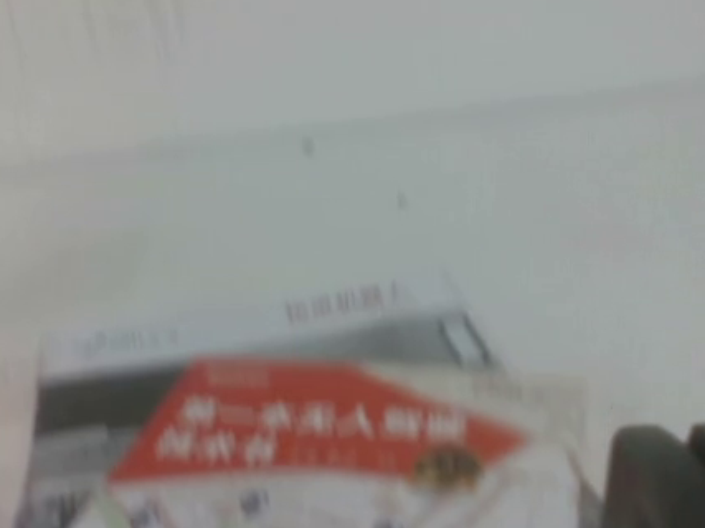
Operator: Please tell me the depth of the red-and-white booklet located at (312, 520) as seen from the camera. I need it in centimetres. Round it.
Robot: The depth is 36 centimetres.
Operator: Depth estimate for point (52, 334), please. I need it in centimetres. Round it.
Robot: The camera is 53 centimetres from point (52, 334).
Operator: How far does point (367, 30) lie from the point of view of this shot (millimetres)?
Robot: 755 millimetres, roughly.
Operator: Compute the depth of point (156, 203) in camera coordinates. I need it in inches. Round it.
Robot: The camera is 27 inches from point (156, 203).
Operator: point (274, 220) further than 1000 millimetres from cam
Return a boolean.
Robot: False
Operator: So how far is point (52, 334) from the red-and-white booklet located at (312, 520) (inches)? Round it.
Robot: It's about 9 inches.
